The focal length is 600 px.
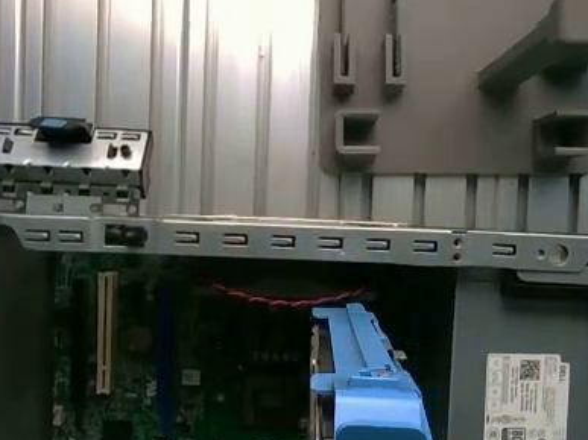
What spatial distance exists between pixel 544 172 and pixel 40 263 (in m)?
0.37

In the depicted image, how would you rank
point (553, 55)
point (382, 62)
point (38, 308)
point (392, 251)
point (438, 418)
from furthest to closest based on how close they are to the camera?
point (382, 62) → point (38, 308) → point (553, 55) → point (438, 418) → point (392, 251)

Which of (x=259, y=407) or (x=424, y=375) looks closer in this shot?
(x=424, y=375)

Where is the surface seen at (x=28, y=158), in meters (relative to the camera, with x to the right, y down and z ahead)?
(-0.138, -0.032, 0.320)

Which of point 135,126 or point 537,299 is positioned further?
point 135,126

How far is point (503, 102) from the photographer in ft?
1.45

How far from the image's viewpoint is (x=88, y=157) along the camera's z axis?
321mm

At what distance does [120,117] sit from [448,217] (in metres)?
0.26

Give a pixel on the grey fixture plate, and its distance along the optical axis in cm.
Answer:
(459, 28), 44.2 cm

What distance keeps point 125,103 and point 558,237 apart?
1.046 feet

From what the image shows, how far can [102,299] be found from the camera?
0.42 metres

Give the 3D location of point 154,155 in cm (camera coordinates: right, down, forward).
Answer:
(-10.3, -4.7, 45.3)

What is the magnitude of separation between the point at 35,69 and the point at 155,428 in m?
0.28

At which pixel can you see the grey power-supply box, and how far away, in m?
(520, 393), 0.292 m

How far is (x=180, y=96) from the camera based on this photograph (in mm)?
453

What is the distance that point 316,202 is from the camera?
451 mm

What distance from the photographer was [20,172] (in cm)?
32.2

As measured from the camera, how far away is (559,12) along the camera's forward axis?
12.08 inches

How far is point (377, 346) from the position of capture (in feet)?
0.52
